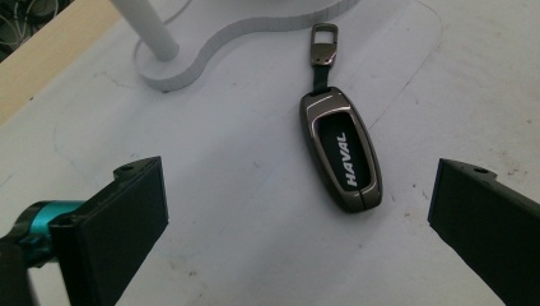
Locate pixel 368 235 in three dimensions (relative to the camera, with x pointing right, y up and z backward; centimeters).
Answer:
(6.4, -5.3, -17.6)

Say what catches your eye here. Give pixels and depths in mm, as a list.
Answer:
- key fob (343, 149): 180 mm

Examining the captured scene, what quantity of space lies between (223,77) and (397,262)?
184mm

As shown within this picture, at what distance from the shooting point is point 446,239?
8.8 cm

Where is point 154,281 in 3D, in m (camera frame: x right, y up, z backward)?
(-0.076, -0.085, -0.181)

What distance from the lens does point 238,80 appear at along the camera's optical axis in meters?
0.22

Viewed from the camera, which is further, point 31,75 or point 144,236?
point 31,75

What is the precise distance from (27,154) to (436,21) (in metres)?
0.35

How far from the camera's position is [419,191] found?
0.18m

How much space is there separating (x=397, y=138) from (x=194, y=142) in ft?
0.49

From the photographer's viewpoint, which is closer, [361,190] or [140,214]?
[140,214]

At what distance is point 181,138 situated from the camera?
213 millimetres

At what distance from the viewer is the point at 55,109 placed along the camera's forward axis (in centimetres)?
23.5

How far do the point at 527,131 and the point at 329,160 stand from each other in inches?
5.45

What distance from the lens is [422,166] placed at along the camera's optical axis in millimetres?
186

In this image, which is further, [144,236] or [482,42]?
[482,42]

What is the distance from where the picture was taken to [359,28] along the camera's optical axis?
0.23m

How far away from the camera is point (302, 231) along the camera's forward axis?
0.596 ft
